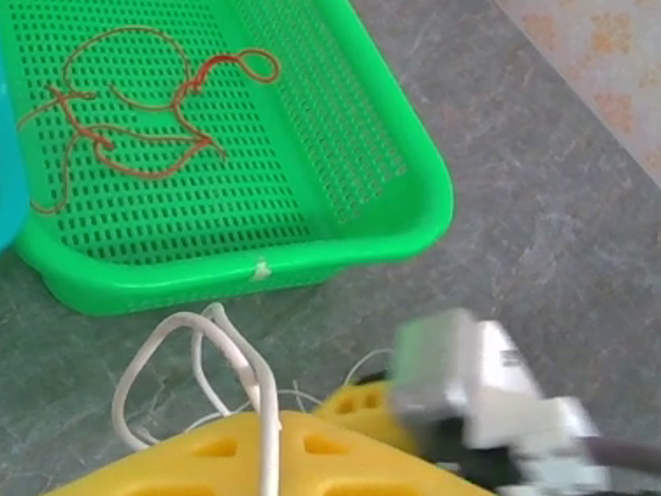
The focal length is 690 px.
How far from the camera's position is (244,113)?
20.37 inches

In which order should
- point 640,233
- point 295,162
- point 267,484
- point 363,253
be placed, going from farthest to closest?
point 640,233 → point 295,162 → point 363,253 → point 267,484

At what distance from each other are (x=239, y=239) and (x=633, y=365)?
1.050 feet

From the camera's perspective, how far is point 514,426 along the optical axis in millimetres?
206

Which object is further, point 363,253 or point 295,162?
point 295,162

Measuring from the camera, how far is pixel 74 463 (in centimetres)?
33.8

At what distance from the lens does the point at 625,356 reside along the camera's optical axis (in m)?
0.56

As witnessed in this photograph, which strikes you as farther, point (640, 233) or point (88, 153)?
point (640, 233)

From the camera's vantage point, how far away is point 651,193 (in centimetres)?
70.8

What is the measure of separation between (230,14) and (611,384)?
0.41 metres

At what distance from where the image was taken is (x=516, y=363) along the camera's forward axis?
0.23 m

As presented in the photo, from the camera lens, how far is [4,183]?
0.914 feet

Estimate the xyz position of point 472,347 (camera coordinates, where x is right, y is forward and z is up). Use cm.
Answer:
(4.2, 21.6, -3.0)

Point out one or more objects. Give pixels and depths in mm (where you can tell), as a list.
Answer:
- bench (549, 120): 708 mm
- pale cable (267, 423)

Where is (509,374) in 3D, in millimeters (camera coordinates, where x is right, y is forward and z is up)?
(54, 222, -38)

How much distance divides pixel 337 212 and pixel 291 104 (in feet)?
0.32

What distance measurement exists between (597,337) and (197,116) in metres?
0.35

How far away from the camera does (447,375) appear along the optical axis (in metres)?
0.21
